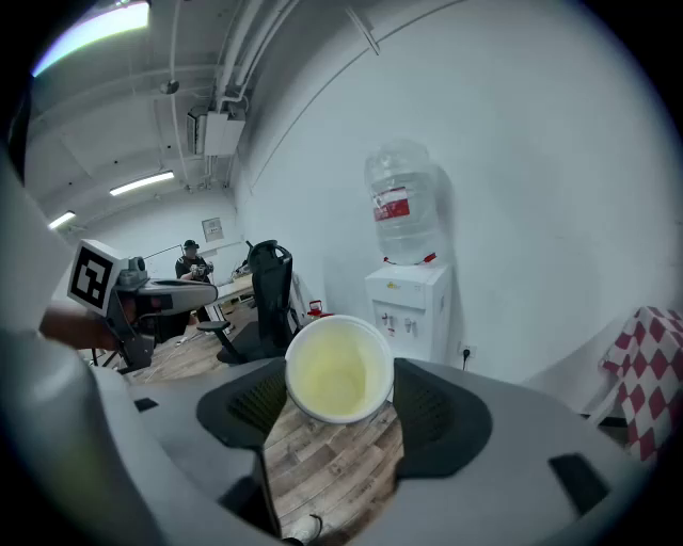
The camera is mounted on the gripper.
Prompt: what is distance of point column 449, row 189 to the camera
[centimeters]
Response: approx. 55.4cm

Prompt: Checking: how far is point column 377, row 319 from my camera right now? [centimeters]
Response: approx. 71.8cm

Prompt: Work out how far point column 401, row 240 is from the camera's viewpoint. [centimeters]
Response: approx. 56.5cm

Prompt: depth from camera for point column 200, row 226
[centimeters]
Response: approx. 285.0cm

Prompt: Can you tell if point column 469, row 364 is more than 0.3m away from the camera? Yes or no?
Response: yes

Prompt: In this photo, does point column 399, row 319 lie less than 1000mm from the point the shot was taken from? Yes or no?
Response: yes

